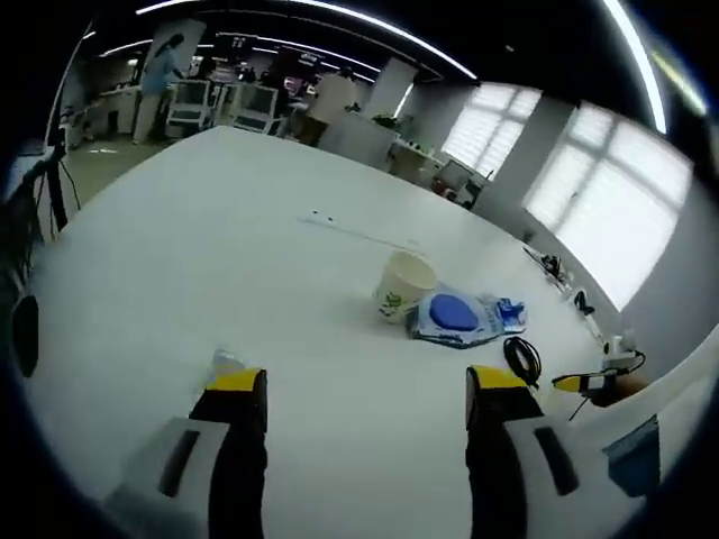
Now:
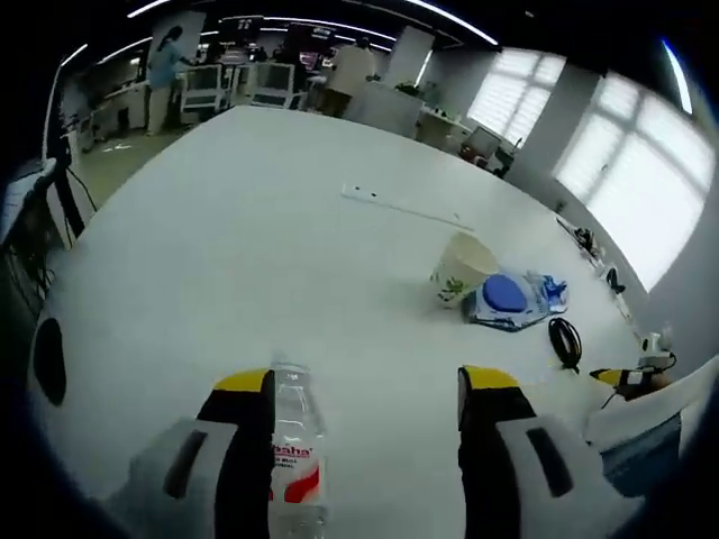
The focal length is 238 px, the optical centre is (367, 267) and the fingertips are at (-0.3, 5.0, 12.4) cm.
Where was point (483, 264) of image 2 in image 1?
[423, 281]
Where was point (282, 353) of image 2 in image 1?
[227, 350]
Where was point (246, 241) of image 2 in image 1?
[209, 252]
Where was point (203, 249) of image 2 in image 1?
[171, 255]
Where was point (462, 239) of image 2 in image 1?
[403, 259]
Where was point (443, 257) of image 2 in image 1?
[383, 275]
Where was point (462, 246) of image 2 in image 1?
[403, 265]
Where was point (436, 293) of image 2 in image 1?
[377, 308]
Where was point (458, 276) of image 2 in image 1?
[396, 291]
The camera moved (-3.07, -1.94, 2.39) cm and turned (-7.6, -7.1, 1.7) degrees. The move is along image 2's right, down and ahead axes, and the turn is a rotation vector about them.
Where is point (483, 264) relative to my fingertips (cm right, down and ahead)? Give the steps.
Match in image 1: (423, 281)
Lens distortion: too large to triangulate
Depth by eye ≈ 24.7 cm
Right of the camera ≈ 13.2 cm
Down from the camera ≈ -0.3 cm
Offset = (right, down, depth) - fingertips = (13.2, -0.3, 24.7) - (-0.3, 5.0, 12.4) = (13.5, -5.3, 12.3) cm
Between the fingers? no
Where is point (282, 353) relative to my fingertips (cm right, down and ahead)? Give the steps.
Match in image 1: (227, 350)
Lens distortion: too large to triangulate
Depth by eye ≈ 19.6 cm
Right of the camera ≈ -7.7 cm
Down from the camera ≈ 7.8 cm
Offset = (right, down, depth) - fingertips = (-7.7, 7.8, 19.6) - (-0.3, 5.0, 12.4) = (-7.4, 2.8, 7.2) cm
Between the fingers? no
